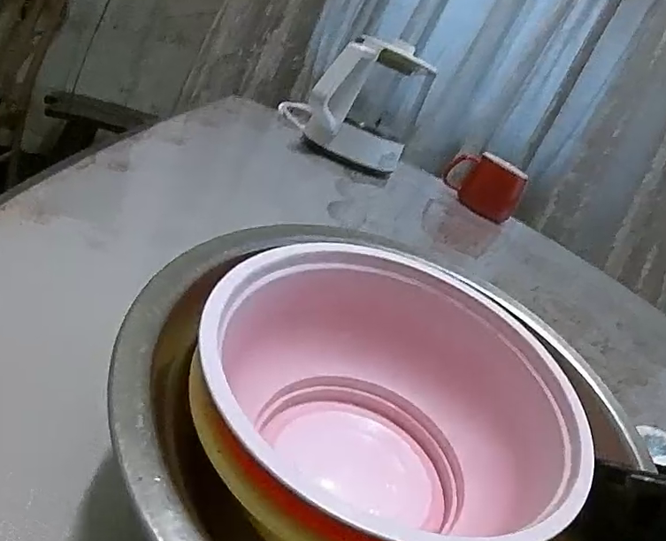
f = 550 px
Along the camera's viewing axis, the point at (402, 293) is 19 cm out.
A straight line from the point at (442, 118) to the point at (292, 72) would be 55 cm long.
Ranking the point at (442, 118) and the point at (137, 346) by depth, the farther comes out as the point at (442, 118).
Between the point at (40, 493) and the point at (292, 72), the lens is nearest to the point at (40, 493).
